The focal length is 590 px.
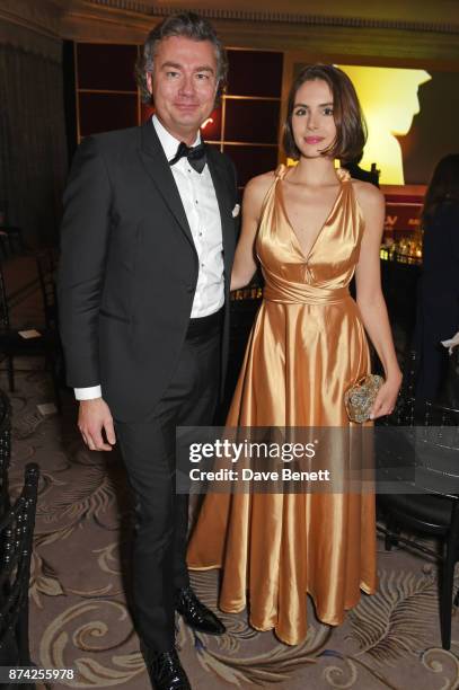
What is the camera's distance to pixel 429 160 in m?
9.70

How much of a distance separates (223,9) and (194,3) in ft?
1.76

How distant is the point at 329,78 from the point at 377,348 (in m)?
0.82

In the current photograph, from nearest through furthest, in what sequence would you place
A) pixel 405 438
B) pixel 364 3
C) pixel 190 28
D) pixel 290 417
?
1. pixel 190 28
2. pixel 290 417
3. pixel 405 438
4. pixel 364 3

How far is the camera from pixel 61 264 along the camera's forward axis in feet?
4.87

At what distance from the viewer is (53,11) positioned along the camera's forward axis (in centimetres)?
859

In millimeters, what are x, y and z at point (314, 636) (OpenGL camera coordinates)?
(287, -989, -2008)

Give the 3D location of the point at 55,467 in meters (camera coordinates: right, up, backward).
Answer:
(-0.91, -0.64, -3.11)

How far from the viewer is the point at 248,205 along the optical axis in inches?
72.4

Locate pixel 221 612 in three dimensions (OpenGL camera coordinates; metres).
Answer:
(-0.03, -0.96, -2.12)

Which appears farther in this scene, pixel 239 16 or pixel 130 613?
pixel 239 16

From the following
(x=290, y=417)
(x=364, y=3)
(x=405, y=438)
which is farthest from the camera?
(x=364, y=3)

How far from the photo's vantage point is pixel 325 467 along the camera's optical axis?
189 cm

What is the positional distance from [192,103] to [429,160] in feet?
30.1

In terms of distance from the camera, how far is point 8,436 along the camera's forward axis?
1.48 m

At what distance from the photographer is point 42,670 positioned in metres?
1.83

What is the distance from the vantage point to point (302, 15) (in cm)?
891

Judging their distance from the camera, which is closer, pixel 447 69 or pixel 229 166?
pixel 229 166

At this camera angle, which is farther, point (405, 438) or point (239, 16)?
point (239, 16)

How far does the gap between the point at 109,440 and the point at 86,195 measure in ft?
2.09

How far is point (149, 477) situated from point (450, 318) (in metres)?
2.60

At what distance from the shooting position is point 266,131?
31.4 ft

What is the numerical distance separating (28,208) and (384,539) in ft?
27.0
